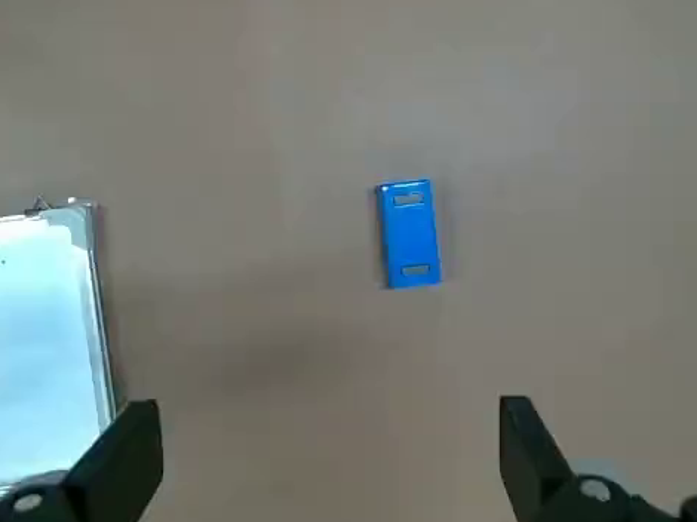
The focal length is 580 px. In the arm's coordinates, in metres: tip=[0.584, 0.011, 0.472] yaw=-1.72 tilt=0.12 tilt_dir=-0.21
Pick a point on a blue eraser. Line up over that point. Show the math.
Blue eraser: pixel (405, 203)
Going straight down, the gripper lands at: (357, 250)
Gap right in the image ≈ 0.050 m
Gap up in the image ≈ 0.050 m
Image right, in the arm's axes = (cos(yaw), sin(yaw)) = (cos(-1.72), sin(-1.72)) = (-0.149, -0.989)
Image up, in the arm's axes = (-sin(yaw), cos(yaw)) = (0.989, -0.149)
Move = gap right × image right + gap up × image up = 0.050 × (-0.149, -0.989) + 0.050 × (0.989, -0.149) = (0.042, -0.057) m
Target = tip + move = (0.584, 0.011) + (0.042, -0.057) = (0.626, -0.046) m
Distance to move = √(0.042² + (-0.057)²) = 0.071 m
Lined up already (within 0.02 m)? 0.071 ≥ 0.02, so no
